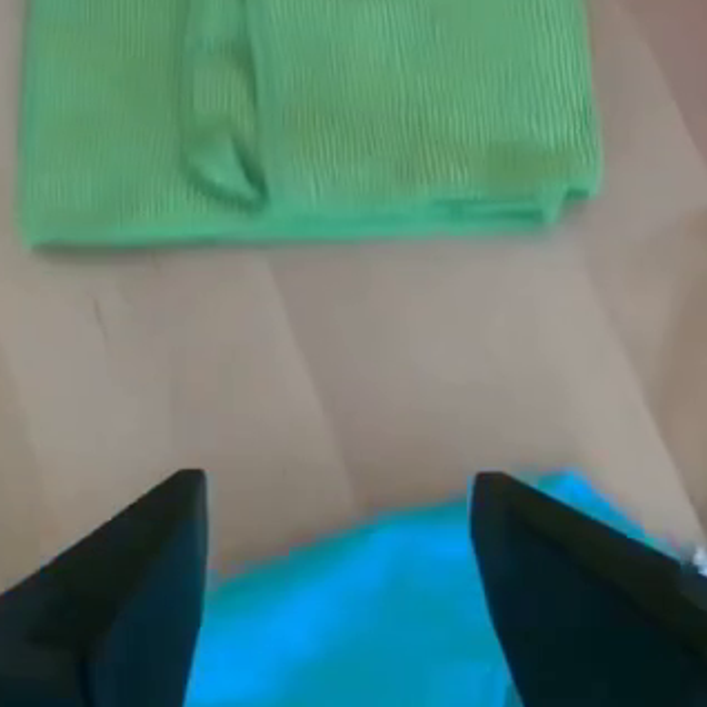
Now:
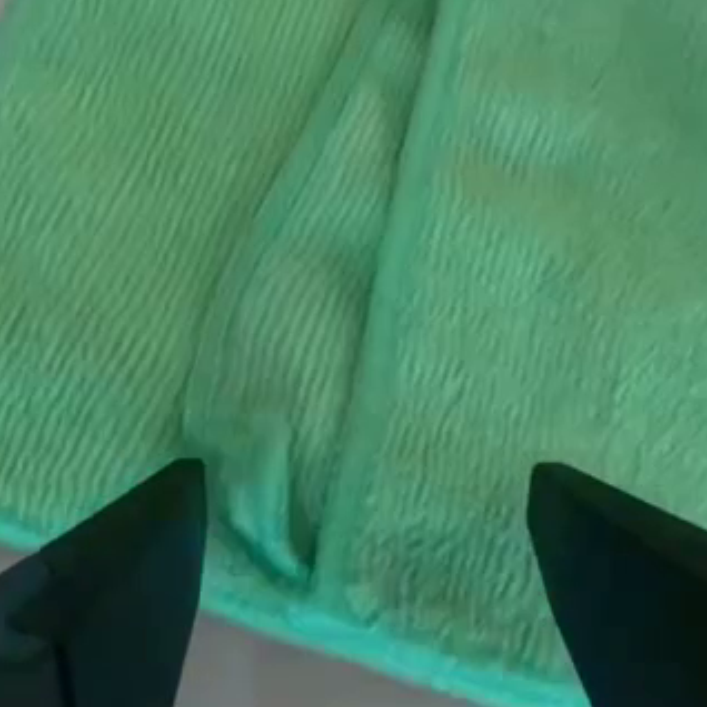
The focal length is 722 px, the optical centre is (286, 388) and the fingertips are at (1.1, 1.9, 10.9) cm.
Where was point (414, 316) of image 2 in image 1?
[276, 55]
